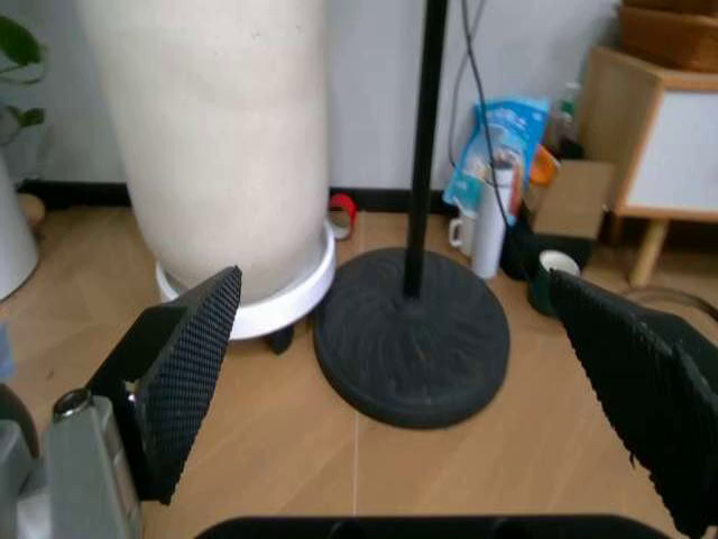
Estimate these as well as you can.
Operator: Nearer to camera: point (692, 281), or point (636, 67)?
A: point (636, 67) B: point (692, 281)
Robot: A
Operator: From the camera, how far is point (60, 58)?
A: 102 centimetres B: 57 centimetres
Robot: A
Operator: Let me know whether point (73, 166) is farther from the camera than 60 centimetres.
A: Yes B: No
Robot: A
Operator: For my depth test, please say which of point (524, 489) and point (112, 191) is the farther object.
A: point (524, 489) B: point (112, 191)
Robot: B
